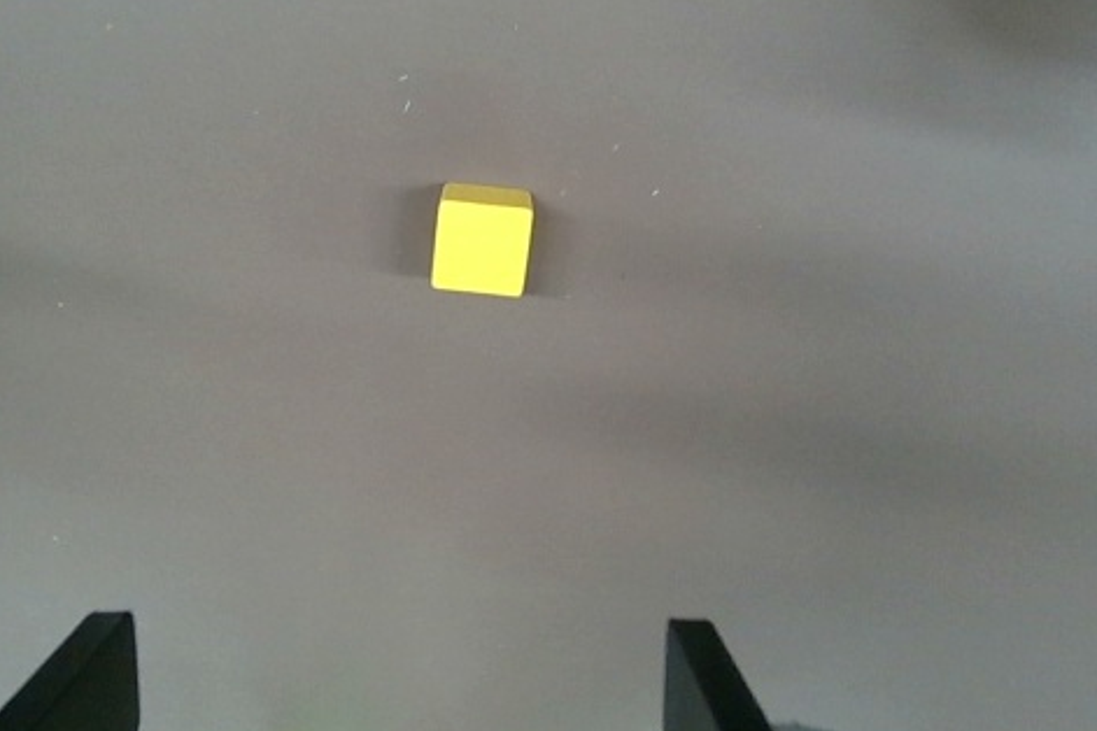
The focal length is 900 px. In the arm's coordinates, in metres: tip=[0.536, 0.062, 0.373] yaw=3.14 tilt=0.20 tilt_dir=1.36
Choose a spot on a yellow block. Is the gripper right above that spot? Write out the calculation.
Yellow block: at (480, 252)
Where the gripper would land: (467, 236)
Offset right in the picture ≈ 0.007 m
Offset up in the picture ≈ -0.009 m
Picture right, in the arm's axes = (cos(yaw), sin(yaw)) = (cos(3.14), sin(3.14)) = (-1.000, 0.002)
Picture up, in the arm's axes = (-sin(yaw), cos(yaw)) = (-0.002, -1.000)
Move = offset right * picture right + offset up * picture up = 0.007 * (-1.000, 0.002) + (-0.009) * (-0.002, -1.000) = (-0.007, 0.009) m
New position = tip + move = (0.536, 0.062) + (-0.007, 0.009) = (0.529, 0.071) m
Length of the move = sqrt((-0.007)^2 + 0.009^2) = 0.011 m
Lined up (within 0.02 m)? 0.011 < 0.02, so yes
